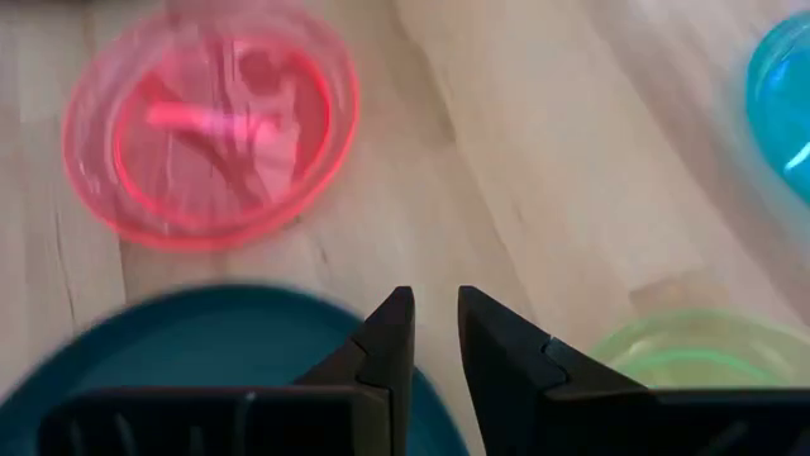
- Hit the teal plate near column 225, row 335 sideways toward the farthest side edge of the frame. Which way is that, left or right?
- Right.
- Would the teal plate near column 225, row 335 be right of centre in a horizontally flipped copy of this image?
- Yes.
